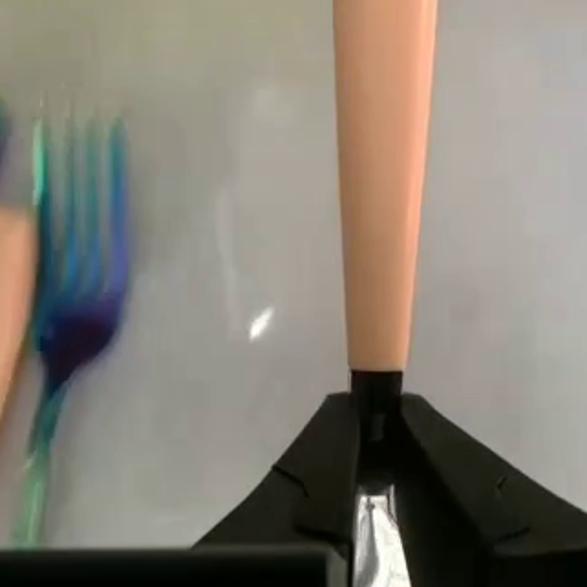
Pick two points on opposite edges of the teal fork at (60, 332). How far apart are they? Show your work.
Physical size ≈ 2.2 cm
Opposite edges: (31, 331), (115, 335)
Size in the image = √((115 - 31)² + (335 - 331)²) = 84 px
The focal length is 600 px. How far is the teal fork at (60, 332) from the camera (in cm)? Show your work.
Depth = focal length · physical size / size in the image = 600 · 2.2 / 84 = 15.7 cm
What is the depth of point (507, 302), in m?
0.165
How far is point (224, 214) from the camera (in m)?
0.166
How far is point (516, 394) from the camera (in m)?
0.164
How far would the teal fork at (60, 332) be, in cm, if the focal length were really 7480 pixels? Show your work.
Depth = focal length · physical size / size in the image = 7480 · 2.2 / 84 = 195.9 cm
